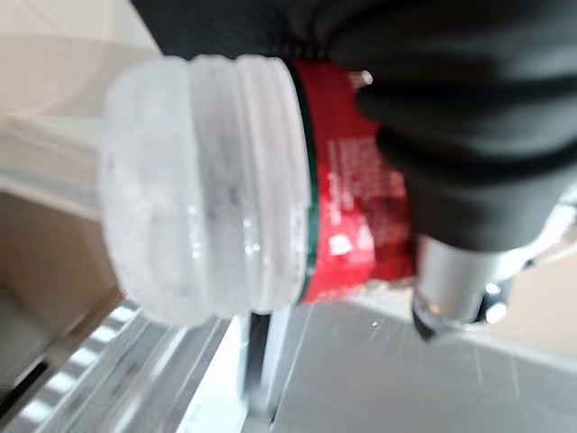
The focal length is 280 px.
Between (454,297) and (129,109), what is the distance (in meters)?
0.091

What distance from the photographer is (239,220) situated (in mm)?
62

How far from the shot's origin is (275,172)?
6.3 centimetres

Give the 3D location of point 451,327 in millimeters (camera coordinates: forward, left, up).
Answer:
(83, -46, -28)

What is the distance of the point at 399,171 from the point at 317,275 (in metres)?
0.032

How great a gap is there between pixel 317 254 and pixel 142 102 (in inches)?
2.06

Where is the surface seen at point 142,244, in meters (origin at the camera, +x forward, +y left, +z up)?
(0.060, 0.032, -0.002)

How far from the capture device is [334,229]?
71mm

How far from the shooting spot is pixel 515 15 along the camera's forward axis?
0.038 metres

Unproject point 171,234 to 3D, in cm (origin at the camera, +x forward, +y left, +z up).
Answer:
(6.0, 2.6, 0.0)

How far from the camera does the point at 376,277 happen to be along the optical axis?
0.077 m

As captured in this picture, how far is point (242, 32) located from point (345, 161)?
41 mm

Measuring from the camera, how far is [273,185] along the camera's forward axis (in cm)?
6.3

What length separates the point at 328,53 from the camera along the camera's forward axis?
72 millimetres

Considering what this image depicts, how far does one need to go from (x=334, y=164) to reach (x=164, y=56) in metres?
0.056

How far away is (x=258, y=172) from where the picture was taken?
0.203 feet

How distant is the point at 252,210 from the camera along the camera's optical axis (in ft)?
0.204

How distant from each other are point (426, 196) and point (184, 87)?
0.194 feet
